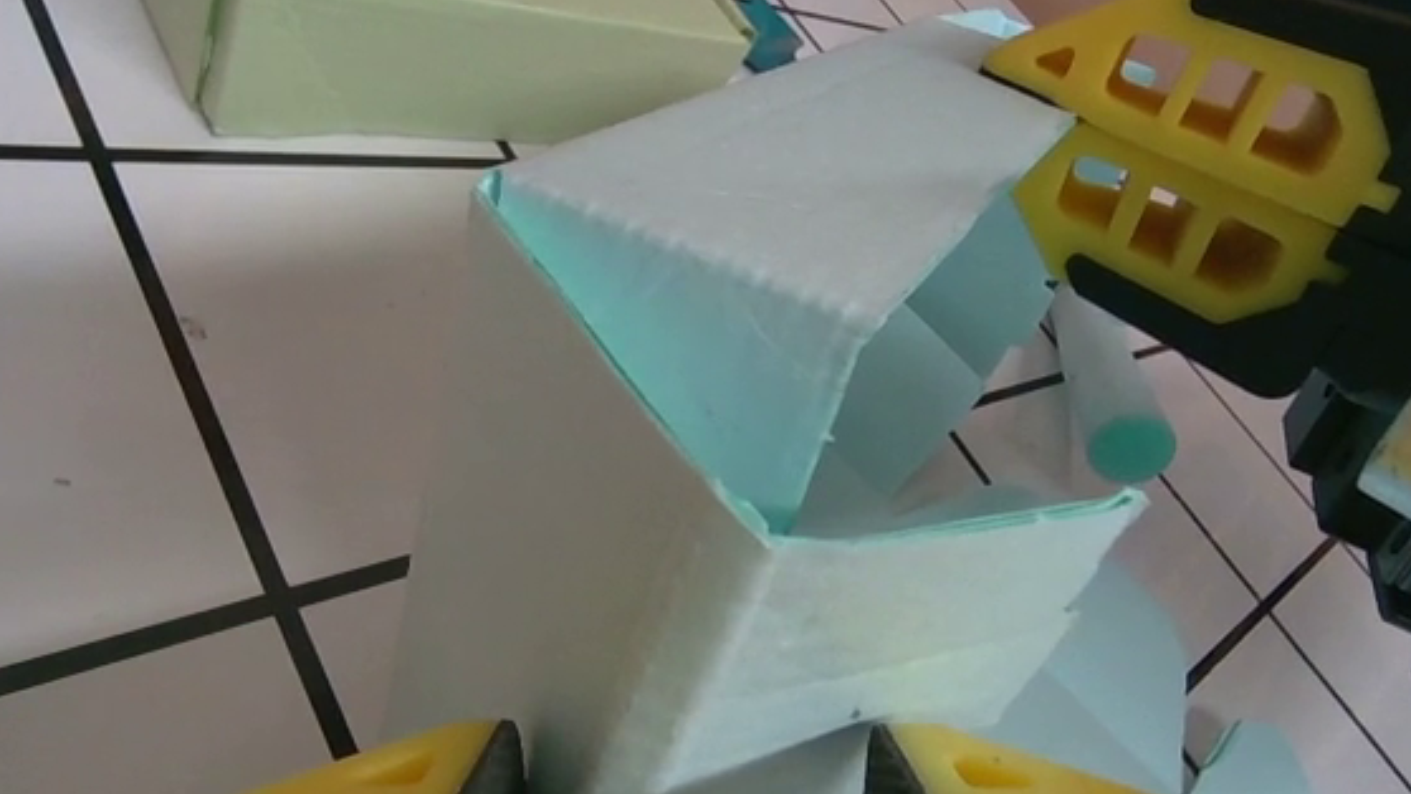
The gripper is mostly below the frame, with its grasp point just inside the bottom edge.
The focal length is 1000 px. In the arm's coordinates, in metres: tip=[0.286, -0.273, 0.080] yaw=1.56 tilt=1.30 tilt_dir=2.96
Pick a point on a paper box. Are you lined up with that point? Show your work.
Paper box: at (744, 297)
Going straight down, the gripper lands at: (695, 769)
Gap right in the picture ≈ -0.016 m (measured parallel to the ground, though from here the point appears right of the landing spot)
Gap up in the picture ≈ 0.023 m
Picture right, in the arm's axes = (cos(yaw), sin(yaw)) = (cos(1.56), sin(1.56)) = (0.011, 1.000)
Picture up, in the arm's axes = (-sin(yaw), cos(yaw)) = (-1.000, 0.011)
Move = gap right × picture right + gap up × picture up = -0.016 × (0.011, 1.000) + 0.023 × (-1.000, 0.011) = (-0.023, -0.016) m
New position = tip + move = (0.286, -0.273) + (-0.023, -0.016) = (0.263, -0.289) m
Distance to move = √((-0.023)² + (-0.016)²) = 0.028 m
Lined up (within 0.02 m)? 0.028 ≥ 0.02, so no
